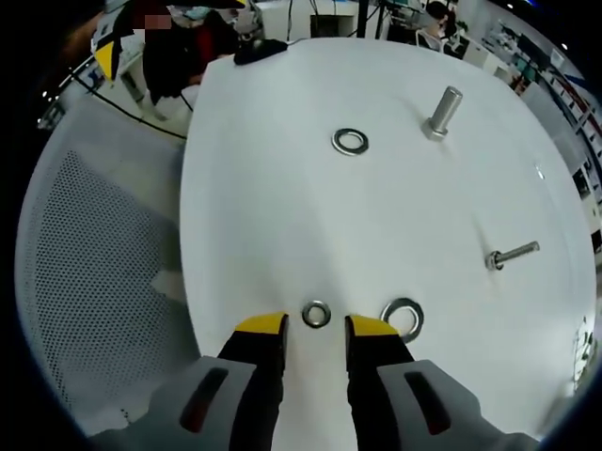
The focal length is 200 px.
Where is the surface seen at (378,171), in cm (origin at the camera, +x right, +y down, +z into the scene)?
(6.1, -5.1, 16.1)

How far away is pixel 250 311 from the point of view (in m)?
0.127

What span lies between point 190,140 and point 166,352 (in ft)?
0.729

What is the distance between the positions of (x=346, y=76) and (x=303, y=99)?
9.2 centimetres

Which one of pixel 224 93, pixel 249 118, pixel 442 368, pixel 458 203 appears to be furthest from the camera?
pixel 224 93

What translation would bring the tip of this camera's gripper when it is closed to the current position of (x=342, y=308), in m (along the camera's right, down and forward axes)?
(0.019, -0.009, 0.000)

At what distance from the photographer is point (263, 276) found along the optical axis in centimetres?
13.5

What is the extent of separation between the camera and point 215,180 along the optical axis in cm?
16.4

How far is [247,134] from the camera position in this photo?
18.1 centimetres

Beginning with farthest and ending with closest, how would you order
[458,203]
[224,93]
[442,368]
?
[224,93] > [458,203] > [442,368]

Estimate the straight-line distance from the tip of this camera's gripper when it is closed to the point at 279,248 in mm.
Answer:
57

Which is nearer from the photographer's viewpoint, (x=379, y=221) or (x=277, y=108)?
(x=379, y=221)

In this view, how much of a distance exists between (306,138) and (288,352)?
0.180 metres

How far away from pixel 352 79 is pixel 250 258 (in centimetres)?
26.7

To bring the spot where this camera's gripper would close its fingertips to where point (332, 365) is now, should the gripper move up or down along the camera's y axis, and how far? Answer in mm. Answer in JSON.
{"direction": "down", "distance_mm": 30}

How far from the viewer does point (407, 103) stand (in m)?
0.198

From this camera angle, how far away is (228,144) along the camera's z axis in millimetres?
179

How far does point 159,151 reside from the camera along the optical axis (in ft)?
0.590

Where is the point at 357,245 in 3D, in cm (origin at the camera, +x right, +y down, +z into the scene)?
(3.6, 1.1, 14.0)

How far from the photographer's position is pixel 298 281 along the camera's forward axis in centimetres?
13.3

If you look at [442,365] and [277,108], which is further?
[277,108]

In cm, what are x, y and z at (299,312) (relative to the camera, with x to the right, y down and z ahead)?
(-0.6, 5.5, 12.6)

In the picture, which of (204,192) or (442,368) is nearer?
(442,368)

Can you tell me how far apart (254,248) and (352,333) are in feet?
0.295

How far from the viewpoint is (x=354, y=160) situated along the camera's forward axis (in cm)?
16.5

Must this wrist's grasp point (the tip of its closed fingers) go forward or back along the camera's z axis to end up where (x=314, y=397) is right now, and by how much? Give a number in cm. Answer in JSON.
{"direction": "back", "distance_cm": 2.2}

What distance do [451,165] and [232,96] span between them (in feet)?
0.927
